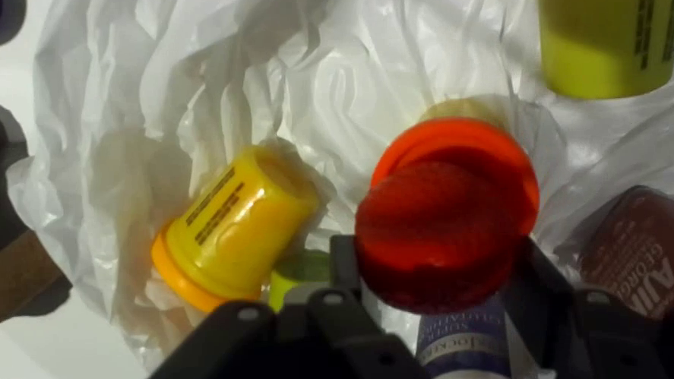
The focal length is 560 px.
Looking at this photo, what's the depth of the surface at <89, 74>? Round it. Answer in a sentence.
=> The distance from the camera to the surface at <89, 74> is 17 centimetres.
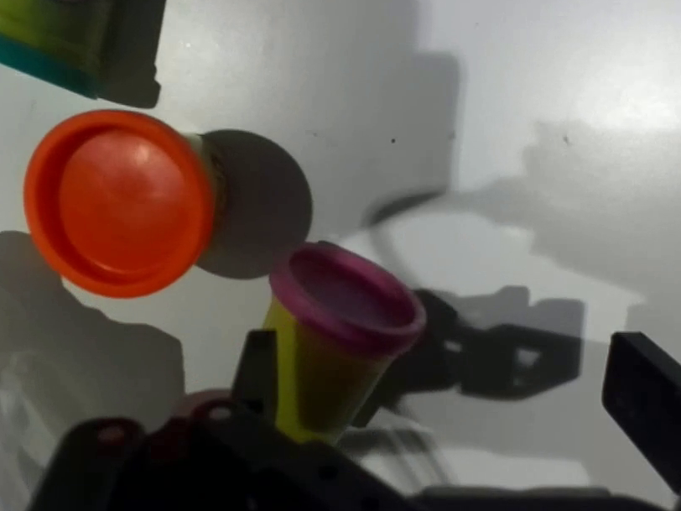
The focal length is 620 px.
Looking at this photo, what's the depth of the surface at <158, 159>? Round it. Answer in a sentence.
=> The distance from the camera to the surface at <158, 159> is 17 centimetres.
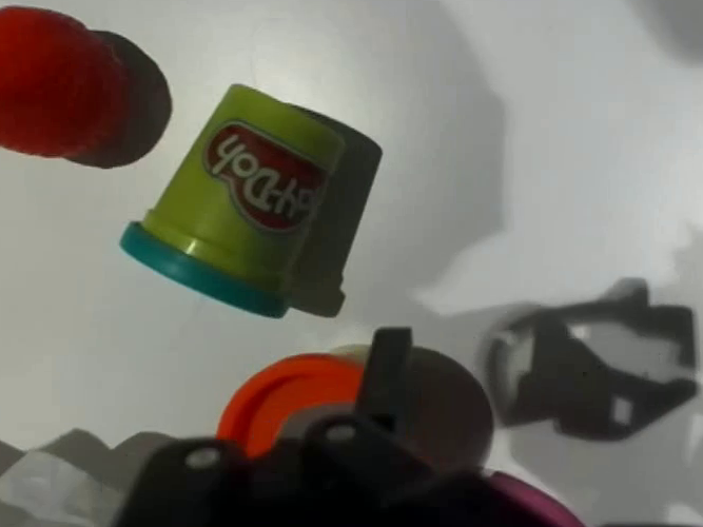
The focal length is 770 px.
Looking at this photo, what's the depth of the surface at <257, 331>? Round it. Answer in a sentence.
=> The distance from the camera to the surface at <257, 331> is 27 centimetres.
